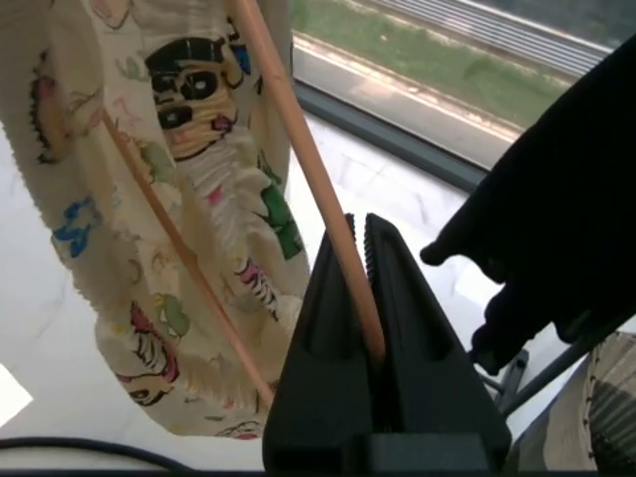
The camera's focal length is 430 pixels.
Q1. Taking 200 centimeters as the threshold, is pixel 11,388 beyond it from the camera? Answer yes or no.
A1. No

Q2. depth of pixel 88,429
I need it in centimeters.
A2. Estimated at 98.7 centimeters.

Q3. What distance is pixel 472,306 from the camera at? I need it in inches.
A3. Roughly 49.8 inches.

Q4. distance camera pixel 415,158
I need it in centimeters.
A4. Depth: 157.5 centimeters.

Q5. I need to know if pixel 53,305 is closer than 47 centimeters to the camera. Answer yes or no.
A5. No

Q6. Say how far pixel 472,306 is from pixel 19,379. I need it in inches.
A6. Somewhere around 48.1 inches.

